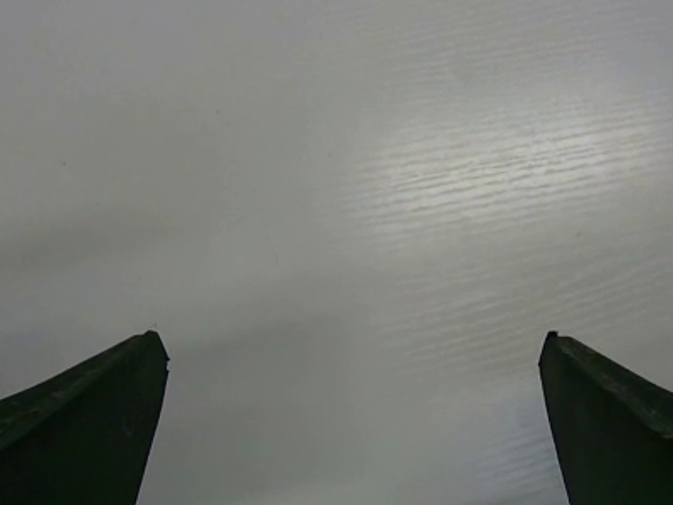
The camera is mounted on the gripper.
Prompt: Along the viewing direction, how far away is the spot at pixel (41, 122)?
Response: 11 inches.

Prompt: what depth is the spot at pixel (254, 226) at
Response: 11 inches.

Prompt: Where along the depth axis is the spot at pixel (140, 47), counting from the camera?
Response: 11 inches.

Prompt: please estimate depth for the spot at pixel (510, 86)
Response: 11 inches.

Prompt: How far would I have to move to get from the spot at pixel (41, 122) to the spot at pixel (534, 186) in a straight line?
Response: 8 inches.

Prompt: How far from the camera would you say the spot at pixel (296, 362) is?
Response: 11 inches.

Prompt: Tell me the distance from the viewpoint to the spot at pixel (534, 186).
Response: 12 inches.

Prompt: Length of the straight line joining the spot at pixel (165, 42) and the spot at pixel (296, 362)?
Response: 6 inches.

